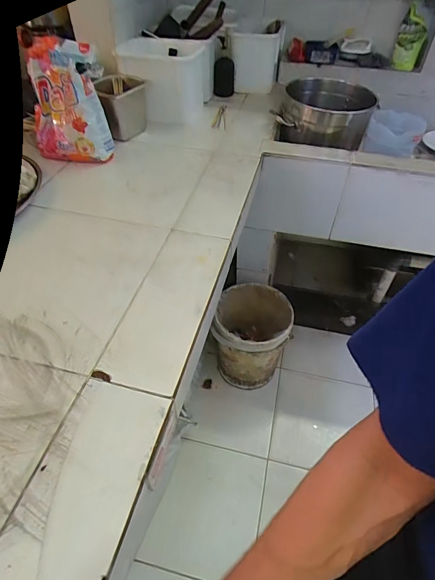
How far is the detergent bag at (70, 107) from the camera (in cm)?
96.9
